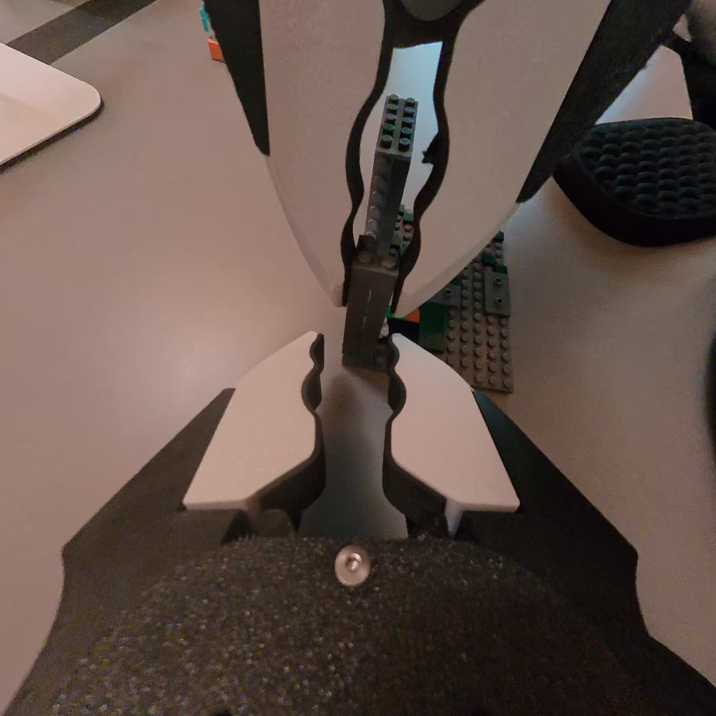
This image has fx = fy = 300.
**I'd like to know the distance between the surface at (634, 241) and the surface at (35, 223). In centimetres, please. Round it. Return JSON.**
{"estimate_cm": 41}

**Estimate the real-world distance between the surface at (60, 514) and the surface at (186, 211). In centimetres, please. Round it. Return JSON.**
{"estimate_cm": 18}

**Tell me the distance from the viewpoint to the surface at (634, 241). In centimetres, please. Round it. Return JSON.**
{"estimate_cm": 23}

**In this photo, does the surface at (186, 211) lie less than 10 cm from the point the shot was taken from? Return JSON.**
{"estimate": false}

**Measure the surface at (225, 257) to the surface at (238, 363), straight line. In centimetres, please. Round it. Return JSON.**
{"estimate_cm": 7}

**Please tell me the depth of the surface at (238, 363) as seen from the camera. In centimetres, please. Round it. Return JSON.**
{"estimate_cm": 16}

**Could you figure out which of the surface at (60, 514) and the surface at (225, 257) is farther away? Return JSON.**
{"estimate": "surface at (225, 257)"}

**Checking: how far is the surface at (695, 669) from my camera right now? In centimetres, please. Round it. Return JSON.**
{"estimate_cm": 12}

